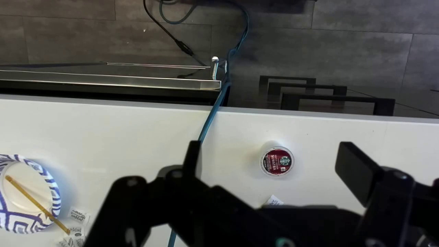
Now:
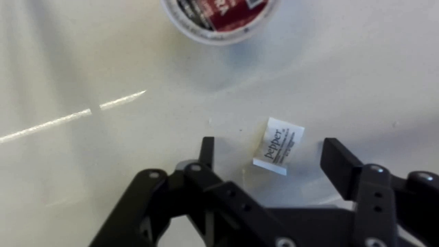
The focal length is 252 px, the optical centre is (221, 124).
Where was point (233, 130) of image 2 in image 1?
[257, 193]
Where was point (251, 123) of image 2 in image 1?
[265, 194]
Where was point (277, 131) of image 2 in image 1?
[273, 200]
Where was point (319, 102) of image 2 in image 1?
[291, 195]
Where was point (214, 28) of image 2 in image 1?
[270, 172]
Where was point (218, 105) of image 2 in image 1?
[256, 183]
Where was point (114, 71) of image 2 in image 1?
[225, 159]
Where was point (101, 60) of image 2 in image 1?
[223, 154]
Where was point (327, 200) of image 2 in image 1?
hidden
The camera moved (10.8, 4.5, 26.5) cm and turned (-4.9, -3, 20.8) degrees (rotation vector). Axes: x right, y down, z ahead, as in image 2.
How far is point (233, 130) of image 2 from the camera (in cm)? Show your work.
In image 1: (257, 193)
Lens distortion: small
With the camera's turn undone = (257, 193) rotated by (4.9, 3, -20.8) degrees = (288, 152)
Disparity in x = 288 - 233 = 55 px
Pixels from centre = 288 - 221 = 67 px
Depth = (focal length * move right - pixels from centre * move ahead) / disparity = (252 * 10.8 - 67 * 26.5) / 55 = (2721.6 - 1775.5) / 55 = 946.1 / 55 = 17.2 cm
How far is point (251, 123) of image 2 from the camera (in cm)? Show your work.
In image 1: (265, 194)
Lens distortion: small
With the camera's turn undone = (265, 194) rotated by (4.9, 3, -20.8) degrees = (296, 150)
Disparity in x = 296 - 251 = 45 px
Pixels from centre = 296 - 221 = 75 px
Depth = (focal length * move right - pixels from centre * move ahead) / disparity = (252 * 10.8 - 75 * 26.5) / 45 = (2721.6 - 1987.5) / 45 = 734.1 / 45 = 16.3 cm
